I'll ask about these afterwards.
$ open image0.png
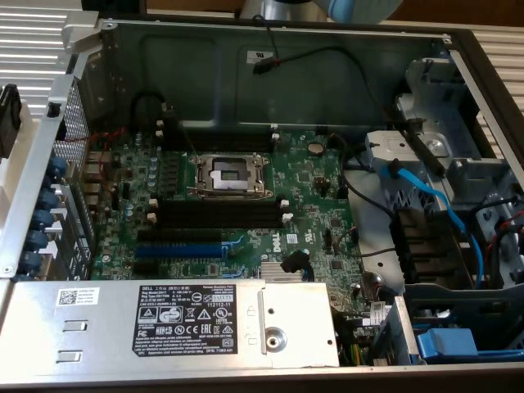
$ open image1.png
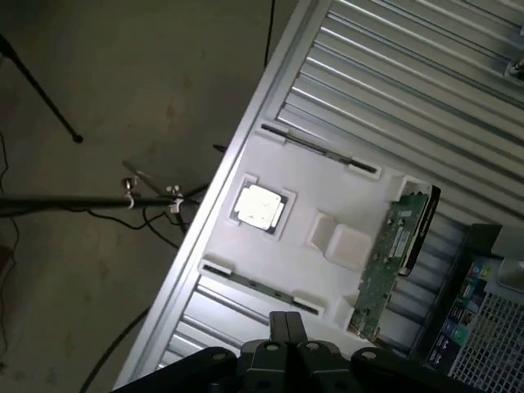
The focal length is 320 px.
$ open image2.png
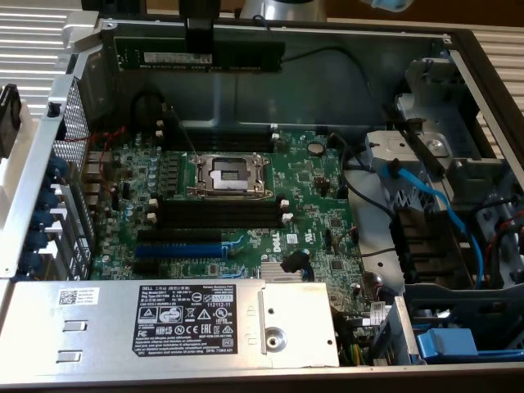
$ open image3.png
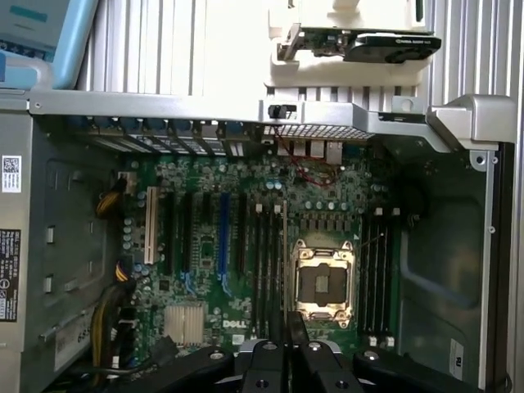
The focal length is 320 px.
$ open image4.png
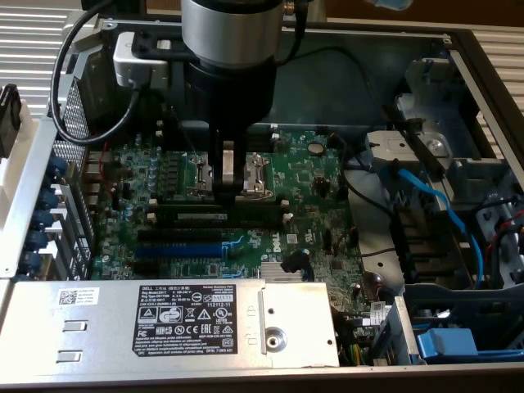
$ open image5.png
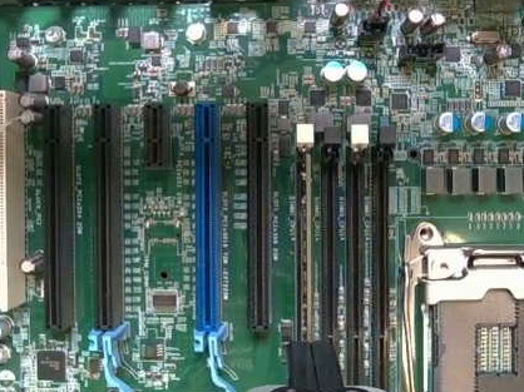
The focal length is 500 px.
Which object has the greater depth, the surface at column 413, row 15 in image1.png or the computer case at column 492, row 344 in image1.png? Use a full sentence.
Between the surface at column 413, row 15 in image1.png and the computer case at column 492, row 344 in image1.png, the more distant from the lens is the surface at column 413, row 15 in image1.png.
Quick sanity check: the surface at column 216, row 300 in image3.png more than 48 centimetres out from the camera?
No.
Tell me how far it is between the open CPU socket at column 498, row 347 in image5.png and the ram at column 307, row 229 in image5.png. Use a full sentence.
As the crow flies, the open CPU socket at column 498, row 347 in image5.png to the ram at column 307, row 229 in image5.png is 9.1 centimetres.
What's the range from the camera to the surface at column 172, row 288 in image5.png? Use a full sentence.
The range from the camera to the surface at column 172, row 288 in image5.png is 20.6 centimetres.
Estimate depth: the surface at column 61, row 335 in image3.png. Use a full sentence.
The scene depth at the surface at column 61, row 335 in image3.png is 27.0 centimetres.
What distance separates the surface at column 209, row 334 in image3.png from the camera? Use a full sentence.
The photo places the surface at column 209, row 334 in image3.png at a depth of 37.2 centimetres.
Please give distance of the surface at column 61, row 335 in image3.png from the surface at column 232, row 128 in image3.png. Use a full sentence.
Going straight from the surface at column 61, row 335 in image3.png to the surface at column 232, row 128 in image3.png covers 22.6 centimetres.
